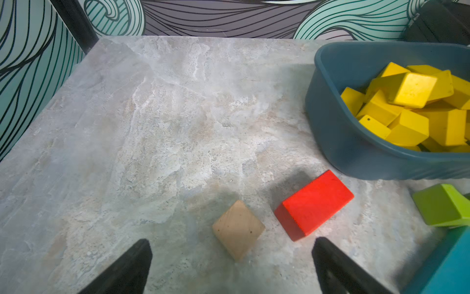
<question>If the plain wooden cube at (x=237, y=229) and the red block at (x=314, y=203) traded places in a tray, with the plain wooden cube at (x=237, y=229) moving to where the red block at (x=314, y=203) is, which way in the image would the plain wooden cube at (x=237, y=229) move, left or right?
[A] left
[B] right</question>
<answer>[B] right</answer>
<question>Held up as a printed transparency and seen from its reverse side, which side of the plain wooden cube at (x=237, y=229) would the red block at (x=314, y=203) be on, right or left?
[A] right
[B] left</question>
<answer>[B] left</answer>
